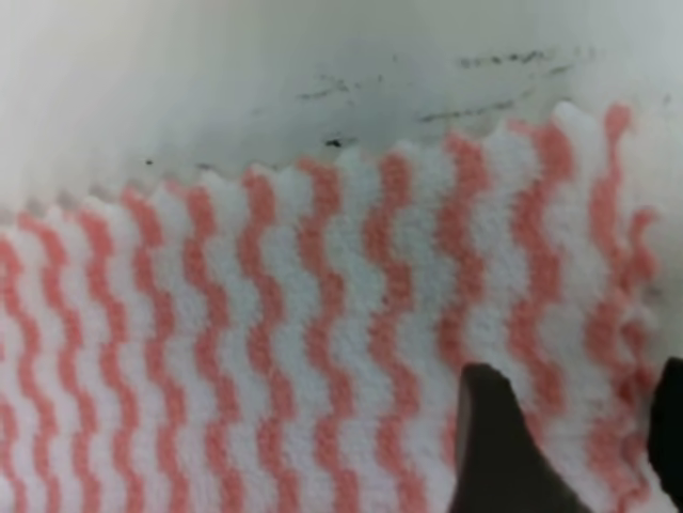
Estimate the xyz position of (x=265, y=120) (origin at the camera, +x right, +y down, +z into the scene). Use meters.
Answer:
(-0.015, -0.035, 0.147)

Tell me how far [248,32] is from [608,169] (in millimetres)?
82

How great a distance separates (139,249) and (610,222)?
0.108 metres

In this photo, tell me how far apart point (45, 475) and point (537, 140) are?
0.154 meters

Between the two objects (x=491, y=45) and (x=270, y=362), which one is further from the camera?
(x=270, y=362)

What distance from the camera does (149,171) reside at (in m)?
0.160

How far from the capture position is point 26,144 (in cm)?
17.3

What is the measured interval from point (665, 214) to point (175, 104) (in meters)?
0.108

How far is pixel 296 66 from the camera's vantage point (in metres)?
0.143

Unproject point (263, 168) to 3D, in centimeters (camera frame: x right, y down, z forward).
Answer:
(-1.5, -2.5, 14.8)

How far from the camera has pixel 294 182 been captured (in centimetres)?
14.6

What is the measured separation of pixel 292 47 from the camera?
0.143 meters

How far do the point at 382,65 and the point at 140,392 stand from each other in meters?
0.099

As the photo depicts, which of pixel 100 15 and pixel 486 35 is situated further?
pixel 100 15

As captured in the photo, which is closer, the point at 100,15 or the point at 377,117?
the point at 377,117

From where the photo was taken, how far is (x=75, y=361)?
0.568 ft

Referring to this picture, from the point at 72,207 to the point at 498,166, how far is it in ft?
0.356

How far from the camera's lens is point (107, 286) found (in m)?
0.167

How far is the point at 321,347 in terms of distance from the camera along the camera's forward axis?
0.482ft

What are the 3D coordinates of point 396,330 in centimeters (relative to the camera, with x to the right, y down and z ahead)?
(1.4, 1.2, 13.9)

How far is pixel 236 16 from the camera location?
0.482 feet
